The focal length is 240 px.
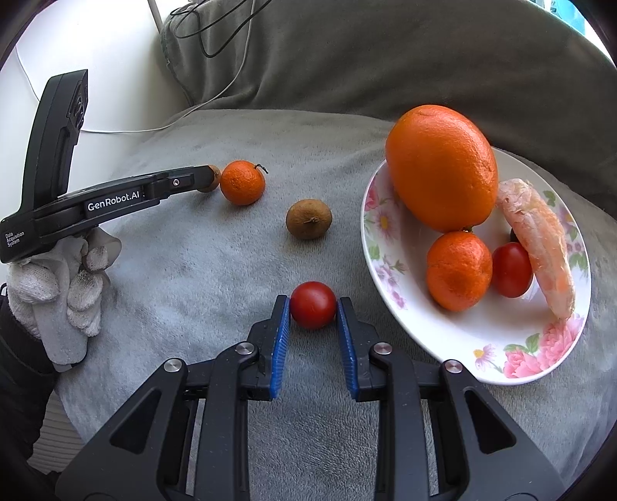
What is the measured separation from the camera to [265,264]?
153 mm

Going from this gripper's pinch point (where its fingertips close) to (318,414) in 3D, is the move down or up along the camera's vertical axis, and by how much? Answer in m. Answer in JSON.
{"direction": "down", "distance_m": 0.049}

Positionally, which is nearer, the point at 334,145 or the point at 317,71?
the point at 334,145

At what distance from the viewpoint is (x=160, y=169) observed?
0.819 feet

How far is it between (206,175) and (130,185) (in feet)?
0.272

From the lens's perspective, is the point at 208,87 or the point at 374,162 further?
the point at 208,87

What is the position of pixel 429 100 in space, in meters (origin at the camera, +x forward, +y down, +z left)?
(0.209, -0.162, -0.135)

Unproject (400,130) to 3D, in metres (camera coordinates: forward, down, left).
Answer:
(0.111, -0.061, -0.049)

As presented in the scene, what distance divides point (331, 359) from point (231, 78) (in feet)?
1.286

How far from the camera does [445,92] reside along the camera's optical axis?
0.190 meters

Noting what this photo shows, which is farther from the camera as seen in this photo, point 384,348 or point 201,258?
point 201,258

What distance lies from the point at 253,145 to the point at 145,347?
21.4 cm

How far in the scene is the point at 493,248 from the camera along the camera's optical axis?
128mm

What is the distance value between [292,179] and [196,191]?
98mm

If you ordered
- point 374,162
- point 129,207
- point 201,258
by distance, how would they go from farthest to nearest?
point 374,162, point 201,258, point 129,207

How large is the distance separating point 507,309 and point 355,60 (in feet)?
0.916

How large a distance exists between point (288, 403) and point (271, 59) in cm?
36.1

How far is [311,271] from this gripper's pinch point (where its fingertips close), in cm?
2.6

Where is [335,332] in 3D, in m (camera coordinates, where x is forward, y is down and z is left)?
(0.123, 0.048, -0.014)

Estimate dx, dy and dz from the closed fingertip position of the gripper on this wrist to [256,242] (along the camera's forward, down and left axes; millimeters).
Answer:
(35, -37, 39)

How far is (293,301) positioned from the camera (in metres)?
0.118

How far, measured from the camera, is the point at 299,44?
8.43 inches

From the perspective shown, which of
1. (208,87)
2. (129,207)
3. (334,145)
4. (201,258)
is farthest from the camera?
(208,87)

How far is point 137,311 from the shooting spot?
0.144 metres

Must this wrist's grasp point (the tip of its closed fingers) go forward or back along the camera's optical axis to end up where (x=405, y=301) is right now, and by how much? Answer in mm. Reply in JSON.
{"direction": "back", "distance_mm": 27}

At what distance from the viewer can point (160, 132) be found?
318 millimetres

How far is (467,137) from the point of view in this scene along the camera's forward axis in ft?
0.289
